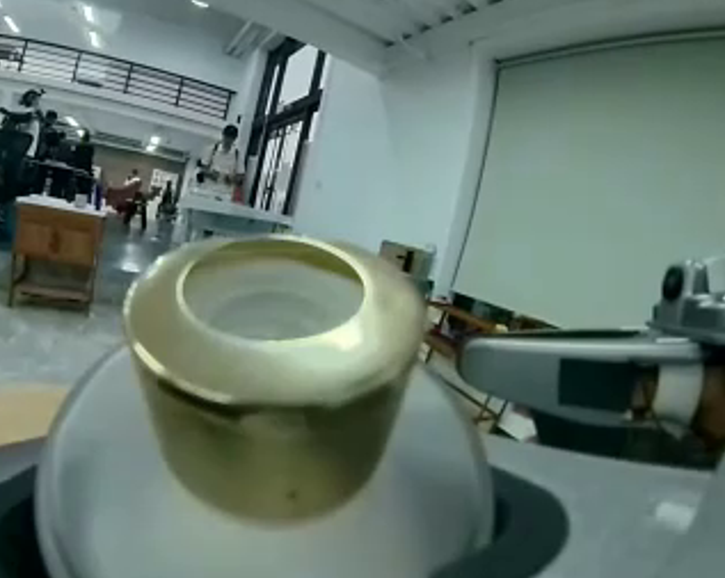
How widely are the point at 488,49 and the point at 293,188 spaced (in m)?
2.88

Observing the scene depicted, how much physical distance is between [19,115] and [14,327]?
6.788 feet

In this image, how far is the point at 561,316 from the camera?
79.24 inches

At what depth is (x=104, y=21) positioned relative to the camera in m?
3.52

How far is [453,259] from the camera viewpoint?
2.50 meters

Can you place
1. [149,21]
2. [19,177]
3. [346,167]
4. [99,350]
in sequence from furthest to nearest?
[149,21] > [346,167] > [19,177] > [99,350]

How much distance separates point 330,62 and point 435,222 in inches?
98.98

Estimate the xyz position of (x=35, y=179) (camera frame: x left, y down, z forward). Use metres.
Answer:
(2.852, -0.958, 2.060)

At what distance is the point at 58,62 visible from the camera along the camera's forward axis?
349.4cm

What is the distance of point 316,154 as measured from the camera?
3702 mm

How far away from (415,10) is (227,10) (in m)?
1.45

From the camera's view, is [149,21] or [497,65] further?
[149,21]

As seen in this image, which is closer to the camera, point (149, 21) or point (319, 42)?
point (319, 42)

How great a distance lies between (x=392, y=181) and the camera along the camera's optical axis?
9.344 feet

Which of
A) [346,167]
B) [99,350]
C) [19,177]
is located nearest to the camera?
[99,350]

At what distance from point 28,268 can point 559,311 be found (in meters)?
3.42

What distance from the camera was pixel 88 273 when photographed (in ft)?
6.10

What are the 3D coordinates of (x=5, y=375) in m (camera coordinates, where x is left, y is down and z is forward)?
(1.490, 0.446, 0.970)

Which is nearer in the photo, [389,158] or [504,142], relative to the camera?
[504,142]

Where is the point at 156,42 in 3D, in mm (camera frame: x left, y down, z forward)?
(3148, -4139, 4131)

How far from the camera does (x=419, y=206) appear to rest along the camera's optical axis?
2632 mm

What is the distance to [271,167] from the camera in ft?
15.89

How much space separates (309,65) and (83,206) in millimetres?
4078
